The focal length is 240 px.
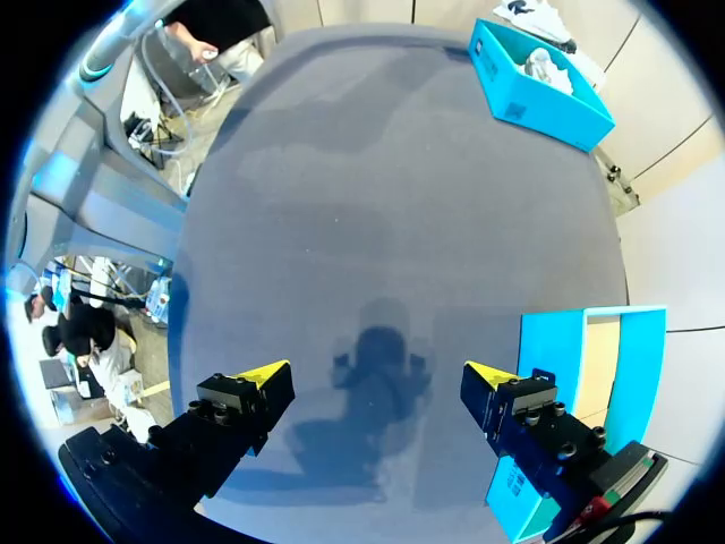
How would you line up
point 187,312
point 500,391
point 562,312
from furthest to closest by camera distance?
point 187,312, point 562,312, point 500,391

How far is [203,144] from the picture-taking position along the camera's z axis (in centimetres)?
133.4

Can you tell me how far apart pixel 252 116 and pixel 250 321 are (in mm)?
464

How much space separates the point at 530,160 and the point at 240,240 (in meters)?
0.569

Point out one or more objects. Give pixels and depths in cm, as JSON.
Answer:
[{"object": "table", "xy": [374, 171], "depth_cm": 36.6}]

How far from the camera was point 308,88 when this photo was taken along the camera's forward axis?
0.412m

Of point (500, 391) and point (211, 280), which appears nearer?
point (500, 391)

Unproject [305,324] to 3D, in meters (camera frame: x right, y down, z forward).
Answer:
(-0.106, 0.066, 0.330)

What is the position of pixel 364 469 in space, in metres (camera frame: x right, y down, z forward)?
(-0.023, 0.305, 0.291)

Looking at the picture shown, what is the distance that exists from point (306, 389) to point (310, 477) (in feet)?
0.578

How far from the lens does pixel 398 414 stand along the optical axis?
30.7 centimetres

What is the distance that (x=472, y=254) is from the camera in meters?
0.340

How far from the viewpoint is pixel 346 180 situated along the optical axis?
0.364 metres

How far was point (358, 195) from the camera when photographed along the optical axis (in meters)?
0.359

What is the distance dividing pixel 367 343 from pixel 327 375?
0.075 metres

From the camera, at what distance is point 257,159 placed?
38.0cm

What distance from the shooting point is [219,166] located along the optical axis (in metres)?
0.384

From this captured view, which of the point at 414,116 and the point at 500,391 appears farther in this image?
the point at 414,116
